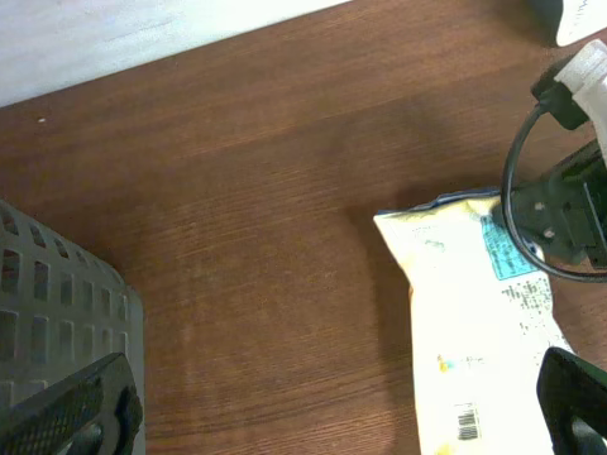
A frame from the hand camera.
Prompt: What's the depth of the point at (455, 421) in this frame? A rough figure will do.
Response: About 30 centimetres

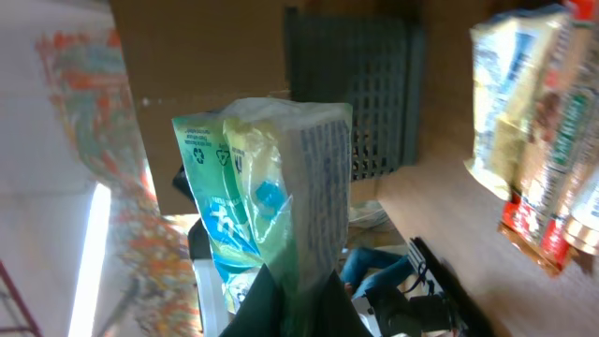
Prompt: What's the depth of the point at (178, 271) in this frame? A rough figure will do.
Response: About 319 centimetres

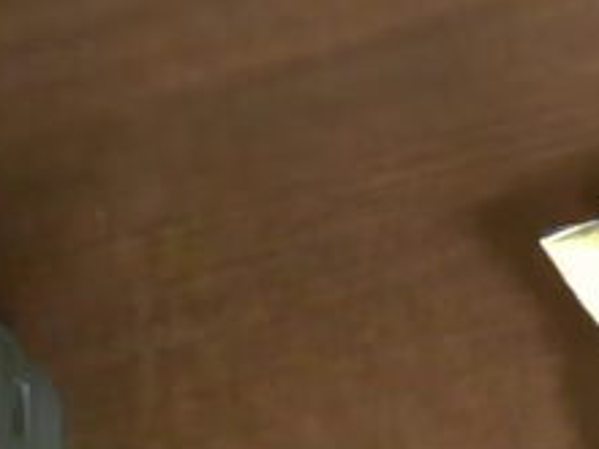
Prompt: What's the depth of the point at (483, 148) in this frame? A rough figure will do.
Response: About 40 centimetres

